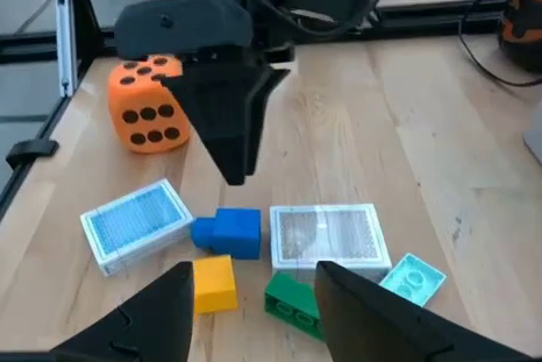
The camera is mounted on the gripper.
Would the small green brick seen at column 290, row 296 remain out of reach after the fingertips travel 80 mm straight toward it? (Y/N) Y
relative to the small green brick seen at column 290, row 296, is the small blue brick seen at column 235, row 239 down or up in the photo up
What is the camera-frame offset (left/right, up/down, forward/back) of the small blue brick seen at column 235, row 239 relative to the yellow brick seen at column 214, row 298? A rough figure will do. right: 17 mm; up: 42 mm; forward: 25 mm
